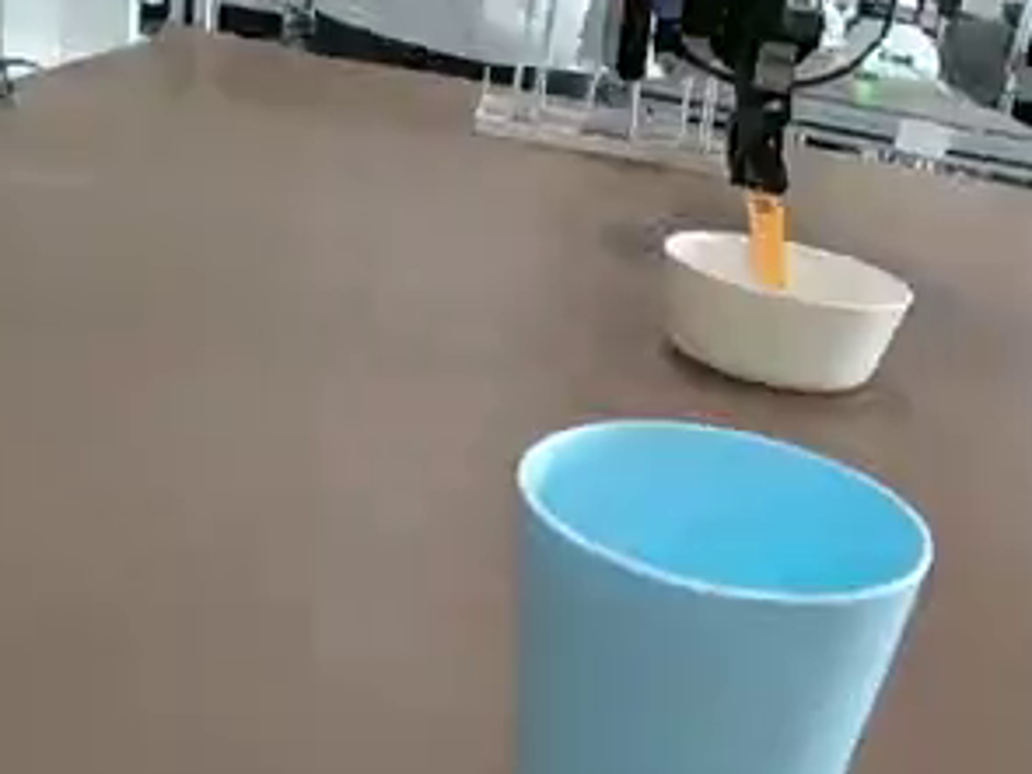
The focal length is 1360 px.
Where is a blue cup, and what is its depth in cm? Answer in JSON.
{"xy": [694, 772], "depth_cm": 23.6}
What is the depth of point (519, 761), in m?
0.262
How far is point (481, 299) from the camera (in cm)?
66.7
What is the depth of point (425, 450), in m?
0.475
